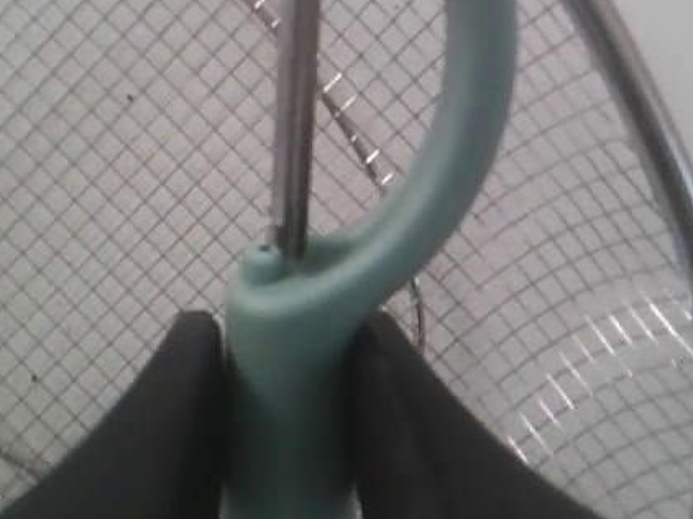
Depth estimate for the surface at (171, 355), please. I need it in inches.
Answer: 3.9 inches.
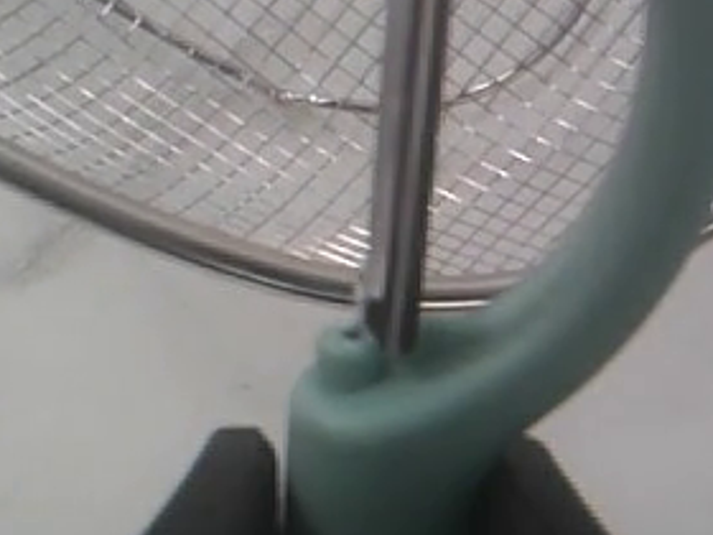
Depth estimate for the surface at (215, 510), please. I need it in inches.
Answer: 3.9 inches.
